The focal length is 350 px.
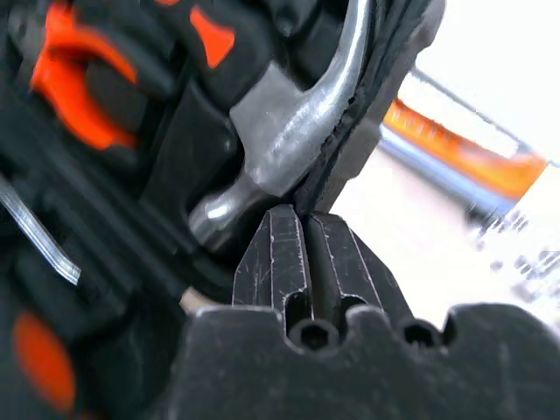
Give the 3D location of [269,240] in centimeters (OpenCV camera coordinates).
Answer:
(-0.1, 0.6, 6.4)

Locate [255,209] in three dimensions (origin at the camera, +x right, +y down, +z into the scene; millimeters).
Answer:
(-6, 0, 92)

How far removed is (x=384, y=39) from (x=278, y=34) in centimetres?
2.7

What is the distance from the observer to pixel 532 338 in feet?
0.106

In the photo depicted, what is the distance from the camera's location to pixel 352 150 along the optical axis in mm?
82

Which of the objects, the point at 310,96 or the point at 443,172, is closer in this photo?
the point at 310,96

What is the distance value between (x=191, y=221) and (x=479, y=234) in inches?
13.48

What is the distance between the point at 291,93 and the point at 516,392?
71mm

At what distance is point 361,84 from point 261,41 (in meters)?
0.028

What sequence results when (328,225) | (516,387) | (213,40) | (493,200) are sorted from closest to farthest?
(516,387) < (328,225) < (213,40) < (493,200)

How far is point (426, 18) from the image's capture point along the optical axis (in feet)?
0.237

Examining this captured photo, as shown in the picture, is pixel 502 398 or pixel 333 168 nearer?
pixel 502 398

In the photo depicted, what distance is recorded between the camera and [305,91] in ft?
0.270

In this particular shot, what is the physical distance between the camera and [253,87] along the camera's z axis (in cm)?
8.7

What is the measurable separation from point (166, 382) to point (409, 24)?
9.9cm

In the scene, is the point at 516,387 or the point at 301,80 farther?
the point at 301,80

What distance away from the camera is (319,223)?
71mm

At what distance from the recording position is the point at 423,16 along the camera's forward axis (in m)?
0.071

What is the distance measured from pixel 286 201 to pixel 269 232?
2.3 centimetres

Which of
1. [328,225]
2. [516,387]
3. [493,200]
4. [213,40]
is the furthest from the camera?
[493,200]

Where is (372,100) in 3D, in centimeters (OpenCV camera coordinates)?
(2.1, -2.4, 7.6)

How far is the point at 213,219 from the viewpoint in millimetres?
96

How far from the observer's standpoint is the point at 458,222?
35.4cm
